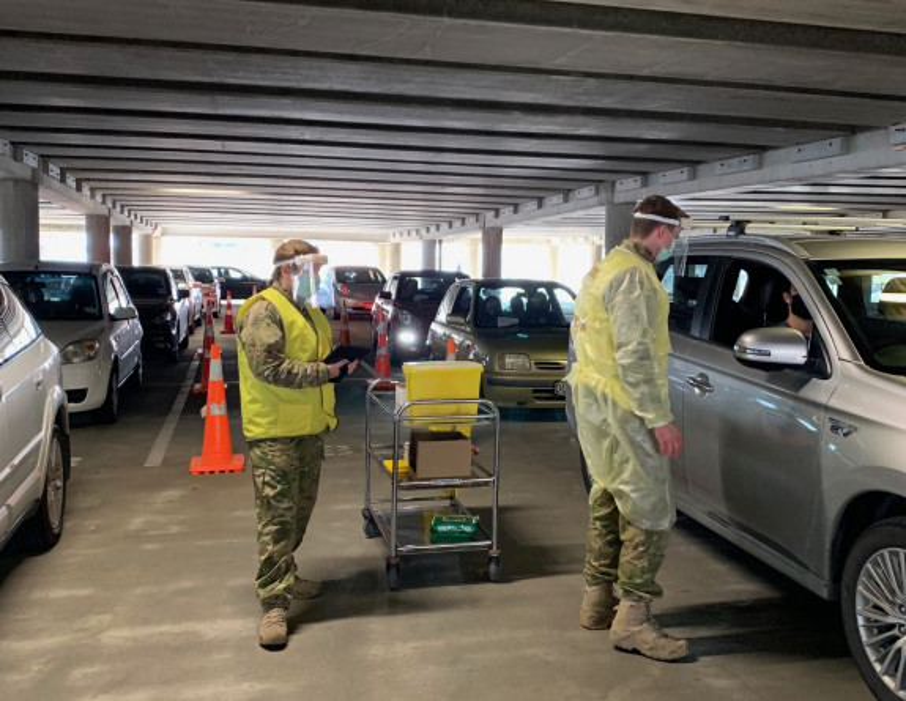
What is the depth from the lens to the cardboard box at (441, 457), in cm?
480.9
